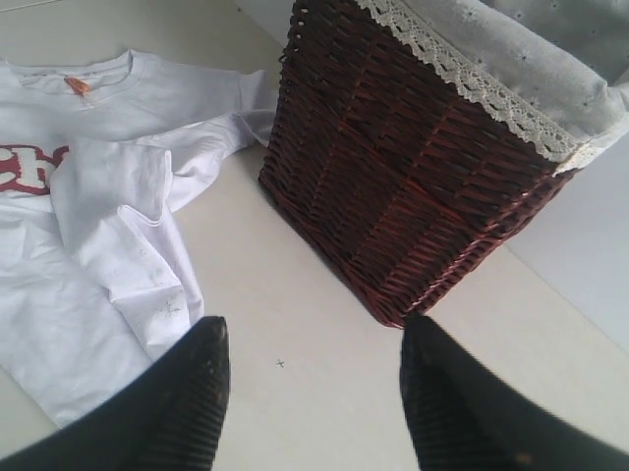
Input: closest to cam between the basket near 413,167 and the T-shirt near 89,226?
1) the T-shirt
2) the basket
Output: 2) the basket
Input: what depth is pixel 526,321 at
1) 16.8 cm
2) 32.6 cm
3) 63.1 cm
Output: 3) 63.1 cm
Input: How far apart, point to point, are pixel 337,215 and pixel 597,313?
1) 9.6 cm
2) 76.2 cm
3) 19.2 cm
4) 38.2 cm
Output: 4) 38.2 cm
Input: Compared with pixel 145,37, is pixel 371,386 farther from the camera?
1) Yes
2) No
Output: 2) No
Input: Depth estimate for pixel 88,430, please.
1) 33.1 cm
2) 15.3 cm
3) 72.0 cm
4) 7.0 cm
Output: 4) 7.0 cm
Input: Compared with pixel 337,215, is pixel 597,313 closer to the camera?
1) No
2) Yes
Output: 1) No
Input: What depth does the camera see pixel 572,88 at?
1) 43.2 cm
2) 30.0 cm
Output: 2) 30.0 cm
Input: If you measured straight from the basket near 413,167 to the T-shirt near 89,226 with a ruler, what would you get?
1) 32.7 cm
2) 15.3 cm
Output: 1) 32.7 cm
